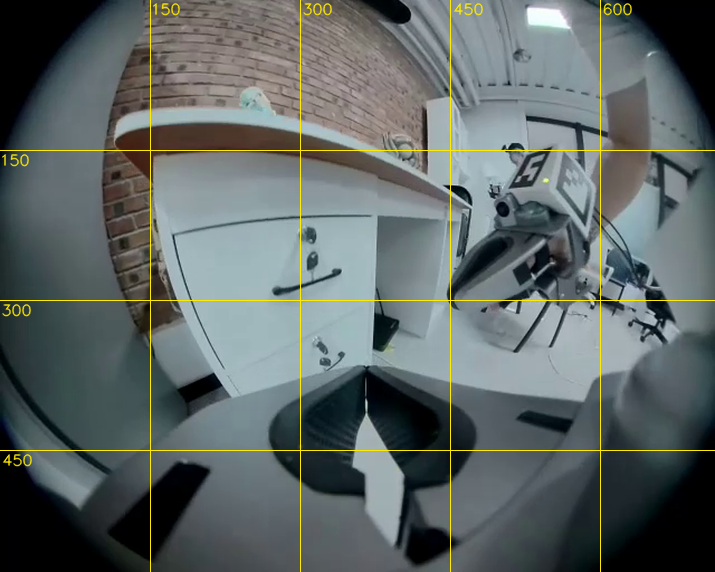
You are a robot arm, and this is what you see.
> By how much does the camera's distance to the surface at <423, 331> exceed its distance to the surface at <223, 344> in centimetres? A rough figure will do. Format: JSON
{"estimate_cm": 73}
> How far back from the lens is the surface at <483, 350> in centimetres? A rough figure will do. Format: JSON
{"estimate_cm": 81}
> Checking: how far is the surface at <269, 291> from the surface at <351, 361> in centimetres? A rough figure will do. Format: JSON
{"estimate_cm": 27}
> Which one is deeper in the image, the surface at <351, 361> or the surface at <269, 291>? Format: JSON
{"estimate": "surface at <351, 361>"}
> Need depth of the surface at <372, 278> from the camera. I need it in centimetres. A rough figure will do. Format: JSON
{"estimate_cm": 36}
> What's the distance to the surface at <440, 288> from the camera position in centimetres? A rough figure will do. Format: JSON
{"estimate_cm": 107}
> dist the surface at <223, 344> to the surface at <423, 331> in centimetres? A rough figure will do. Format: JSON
{"estimate_cm": 91}
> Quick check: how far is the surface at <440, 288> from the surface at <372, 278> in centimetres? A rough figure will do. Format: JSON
{"estimate_cm": 87}
